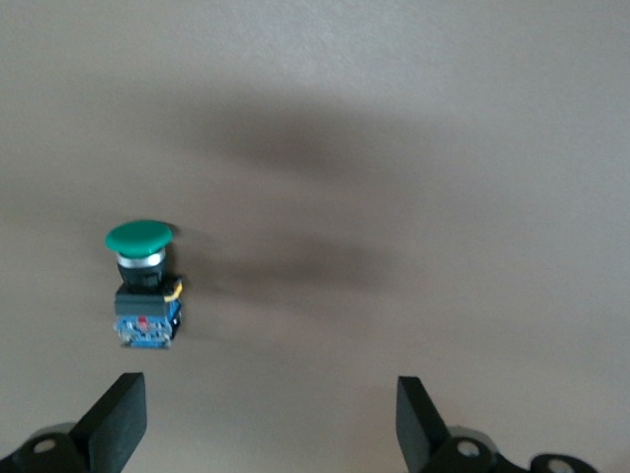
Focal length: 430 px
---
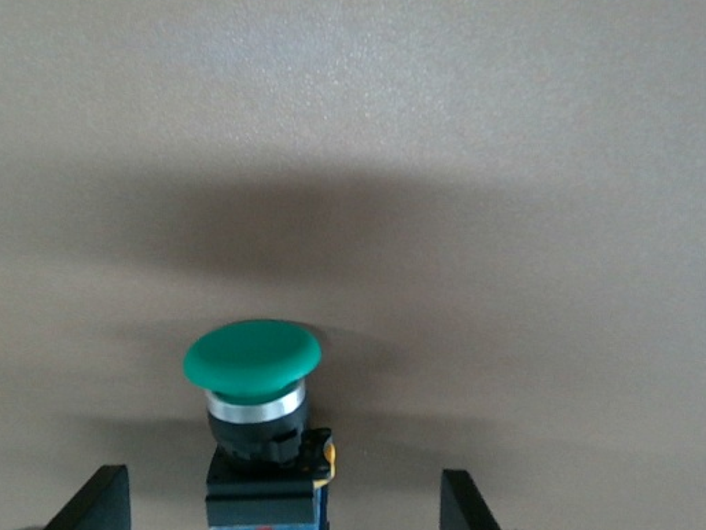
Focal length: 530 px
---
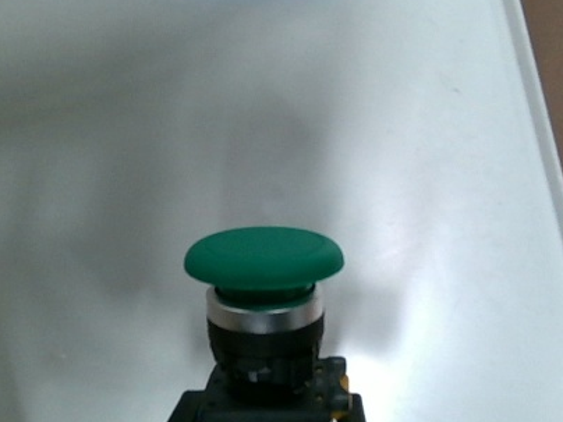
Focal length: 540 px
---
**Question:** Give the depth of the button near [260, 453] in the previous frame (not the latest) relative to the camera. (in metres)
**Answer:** Close to 0.147 m.

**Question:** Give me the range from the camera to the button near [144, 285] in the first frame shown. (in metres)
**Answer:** Roughly 0.260 m.

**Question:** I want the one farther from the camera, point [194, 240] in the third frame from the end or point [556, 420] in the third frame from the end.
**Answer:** Point [556, 420] in the third frame from the end is more distant.

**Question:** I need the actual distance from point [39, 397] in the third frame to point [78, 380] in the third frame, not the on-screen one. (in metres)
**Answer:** Just about 0.017 m.

